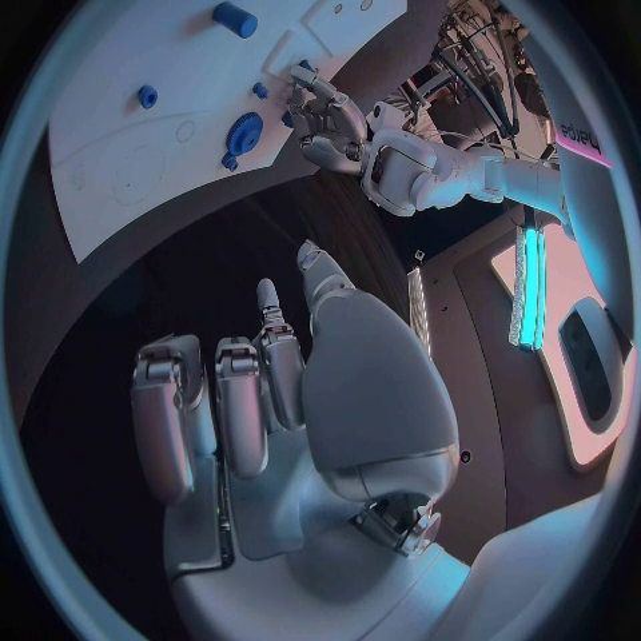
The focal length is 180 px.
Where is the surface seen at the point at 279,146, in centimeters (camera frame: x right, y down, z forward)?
(-7.7, -30.0, 31.7)

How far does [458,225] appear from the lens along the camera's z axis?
2.058 m

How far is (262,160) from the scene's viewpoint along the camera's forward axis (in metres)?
0.319

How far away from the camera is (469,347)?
4.262 feet

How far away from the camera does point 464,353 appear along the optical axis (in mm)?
1315

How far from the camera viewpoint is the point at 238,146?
0.677 feet

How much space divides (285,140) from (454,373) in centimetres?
176.6

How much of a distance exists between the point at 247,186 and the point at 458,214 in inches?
116.40

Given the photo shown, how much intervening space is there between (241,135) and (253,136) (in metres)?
0.019

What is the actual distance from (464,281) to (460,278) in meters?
0.079

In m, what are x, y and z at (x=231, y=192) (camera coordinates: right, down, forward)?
(-0.184, -0.223, 0.335)

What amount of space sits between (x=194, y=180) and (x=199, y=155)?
4.1 cm

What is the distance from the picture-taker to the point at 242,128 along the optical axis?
0.186 m

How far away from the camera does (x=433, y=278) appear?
7.209 ft

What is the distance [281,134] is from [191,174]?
19.3 centimetres

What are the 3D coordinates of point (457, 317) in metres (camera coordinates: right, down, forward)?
(1.515, -0.022, 1.574)

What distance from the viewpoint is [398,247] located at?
2.662m

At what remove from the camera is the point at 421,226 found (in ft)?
7.635
